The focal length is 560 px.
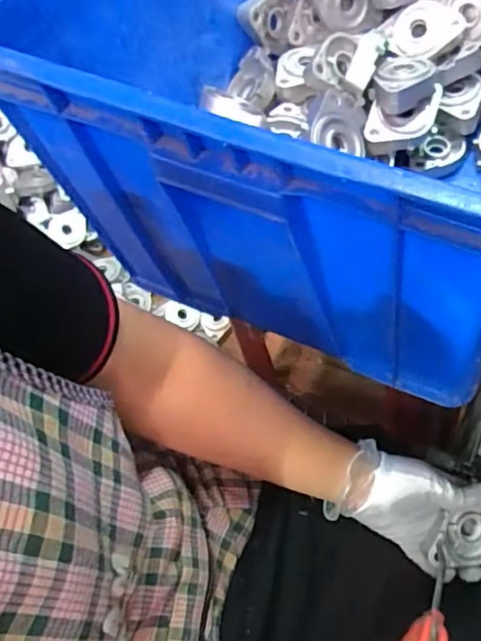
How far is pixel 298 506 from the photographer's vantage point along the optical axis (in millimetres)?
499

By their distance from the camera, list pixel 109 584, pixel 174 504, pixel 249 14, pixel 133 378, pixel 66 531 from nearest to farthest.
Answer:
1. pixel 66 531
2. pixel 109 584
3. pixel 133 378
4. pixel 174 504
5. pixel 249 14

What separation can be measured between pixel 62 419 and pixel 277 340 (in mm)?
842

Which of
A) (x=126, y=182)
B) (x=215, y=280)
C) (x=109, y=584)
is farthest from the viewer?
(x=215, y=280)

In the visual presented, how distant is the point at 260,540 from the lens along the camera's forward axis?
483 millimetres

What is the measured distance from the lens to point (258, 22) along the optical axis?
671mm

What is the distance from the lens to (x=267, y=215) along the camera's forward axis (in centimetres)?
37.4

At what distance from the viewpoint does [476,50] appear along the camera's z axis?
24.66 inches

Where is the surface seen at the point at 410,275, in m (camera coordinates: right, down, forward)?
(0.120, -0.029, 0.373)

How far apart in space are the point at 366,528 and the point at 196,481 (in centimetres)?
16.5

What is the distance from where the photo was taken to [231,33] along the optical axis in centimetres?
69.1

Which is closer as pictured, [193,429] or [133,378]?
[133,378]

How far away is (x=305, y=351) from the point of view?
109.9 cm

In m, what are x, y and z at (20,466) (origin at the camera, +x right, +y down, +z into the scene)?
(-0.084, 0.060, 0.243)

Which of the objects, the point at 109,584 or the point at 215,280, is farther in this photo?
the point at 215,280

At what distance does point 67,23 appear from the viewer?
49.0 cm

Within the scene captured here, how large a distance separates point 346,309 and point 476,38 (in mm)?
400

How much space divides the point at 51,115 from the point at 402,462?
388 mm

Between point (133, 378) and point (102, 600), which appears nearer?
point (102, 600)

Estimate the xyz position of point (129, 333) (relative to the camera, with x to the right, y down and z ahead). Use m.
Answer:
(-0.062, 0.011, 0.362)

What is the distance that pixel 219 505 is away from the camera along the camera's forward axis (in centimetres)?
48.2

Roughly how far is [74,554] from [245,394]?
208 mm

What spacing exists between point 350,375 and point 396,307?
0.659 metres
